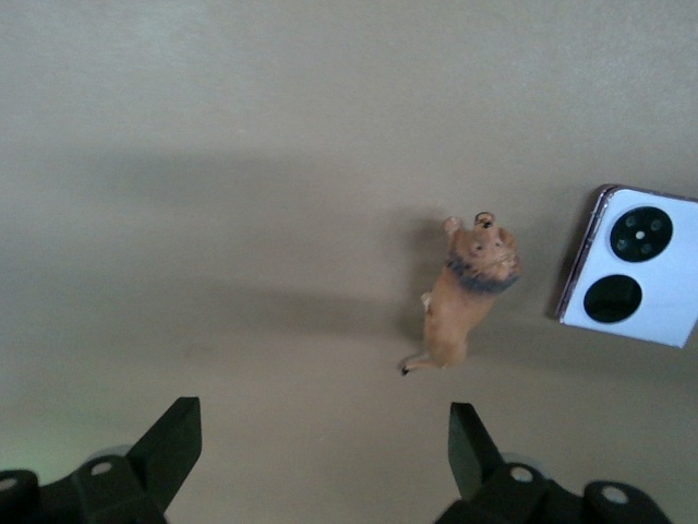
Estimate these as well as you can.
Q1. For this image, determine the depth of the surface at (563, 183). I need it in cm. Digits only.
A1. 23.6

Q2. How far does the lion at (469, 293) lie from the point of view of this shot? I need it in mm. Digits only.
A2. 195

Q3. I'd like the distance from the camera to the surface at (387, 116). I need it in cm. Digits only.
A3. 23.6

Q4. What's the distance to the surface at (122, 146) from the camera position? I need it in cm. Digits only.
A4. 26.1

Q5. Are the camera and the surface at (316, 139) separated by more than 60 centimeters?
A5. no

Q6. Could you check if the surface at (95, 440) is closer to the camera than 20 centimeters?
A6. no

